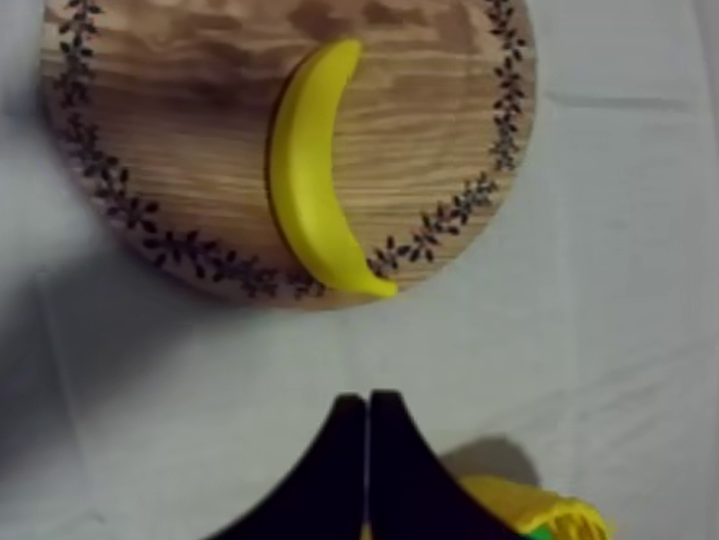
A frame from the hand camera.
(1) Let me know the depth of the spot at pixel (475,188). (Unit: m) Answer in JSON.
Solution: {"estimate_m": 0.38}
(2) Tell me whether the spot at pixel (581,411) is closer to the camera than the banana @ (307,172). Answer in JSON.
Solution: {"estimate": false}
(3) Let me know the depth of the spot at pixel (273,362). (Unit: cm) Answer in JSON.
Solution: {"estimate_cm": 36}
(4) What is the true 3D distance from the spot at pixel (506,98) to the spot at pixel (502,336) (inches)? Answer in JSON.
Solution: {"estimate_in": 6}
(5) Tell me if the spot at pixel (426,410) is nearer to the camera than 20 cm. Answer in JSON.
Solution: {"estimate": false}
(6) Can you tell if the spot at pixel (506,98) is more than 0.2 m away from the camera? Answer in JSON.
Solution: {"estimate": true}
